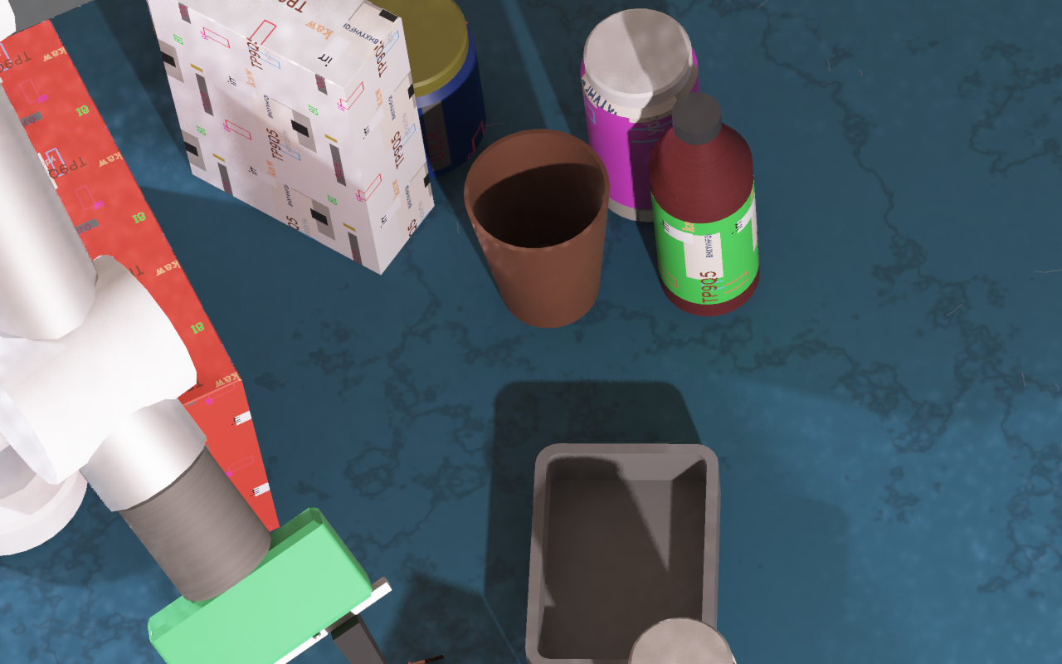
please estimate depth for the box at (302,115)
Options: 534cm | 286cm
286cm
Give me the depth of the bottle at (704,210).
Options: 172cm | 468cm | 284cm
284cm
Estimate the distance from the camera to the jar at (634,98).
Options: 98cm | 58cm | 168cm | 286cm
286cm
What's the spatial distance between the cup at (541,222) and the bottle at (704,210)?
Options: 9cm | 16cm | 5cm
16cm
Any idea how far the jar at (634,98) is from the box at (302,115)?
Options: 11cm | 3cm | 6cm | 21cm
21cm
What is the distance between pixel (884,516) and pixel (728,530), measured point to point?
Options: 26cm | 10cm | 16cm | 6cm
10cm
